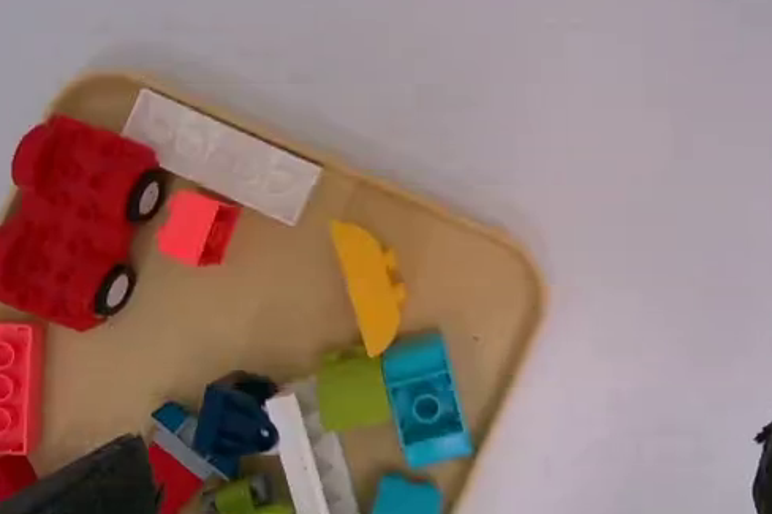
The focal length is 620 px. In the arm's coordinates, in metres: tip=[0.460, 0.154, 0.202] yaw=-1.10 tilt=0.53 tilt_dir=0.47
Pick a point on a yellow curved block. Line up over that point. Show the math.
Yellow curved block: pixel (369, 285)
Going straight down, the gripper lands at: (455, 339)
Error right in the picture ≈ -0.039 m
Error up in the picture ≈ 0.028 m
Picture right, in the arm's axes = (cos(yaw), sin(yaw)) = (cos(-1.10), sin(-1.10)) = (0.454, -0.891)
Picture up, in the arm's axes = (-sin(yaw), cos(yaw)) = (0.891, 0.454)
Move = error right × picture right + error up × picture up = -0.039 × (0.454, -0.891) + 0.028 × (0.891, 0.454) = (0.007, 0.047) m
Goal = tip + move = (0.460, 0.154) + (0.007, 0.047) = (0.467, 0.201) m
Distance to move = √(0.007² + 0.047²) = 0.048 m
Lined up to begin with (within 0.02 m)? 0.048 ≥ 0.02, so no
